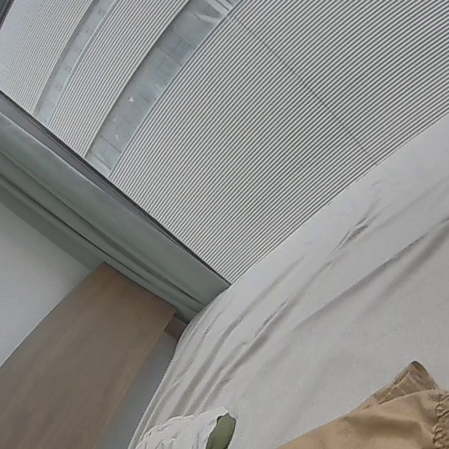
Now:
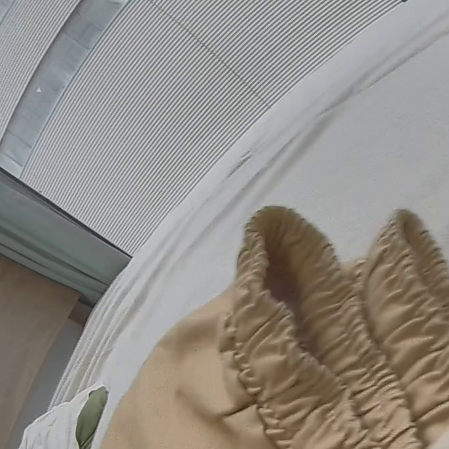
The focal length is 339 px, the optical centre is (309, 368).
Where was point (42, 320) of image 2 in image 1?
[141, 329]
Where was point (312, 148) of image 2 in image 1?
[438, 255]
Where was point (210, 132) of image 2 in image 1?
[314, 179]
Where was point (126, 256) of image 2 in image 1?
[223, 281]
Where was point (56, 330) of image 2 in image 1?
[154, 341]
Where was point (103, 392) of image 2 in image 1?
[230, 418]
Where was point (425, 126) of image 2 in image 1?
out of view
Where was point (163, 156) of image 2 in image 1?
[269, 196]
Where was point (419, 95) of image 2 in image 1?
out of view
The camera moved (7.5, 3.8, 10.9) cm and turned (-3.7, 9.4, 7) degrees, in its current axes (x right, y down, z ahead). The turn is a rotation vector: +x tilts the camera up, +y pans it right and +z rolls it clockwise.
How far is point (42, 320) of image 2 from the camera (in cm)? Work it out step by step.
Same point in image 1: (141, 329)
Lens distortion: too large to triangulate
Depth ~ 103.0 cm
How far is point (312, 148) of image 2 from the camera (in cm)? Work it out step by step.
Same point in image 1: (438, 255)
Lens distortion: too large to triangulate
Depth ~ 31.4 cm
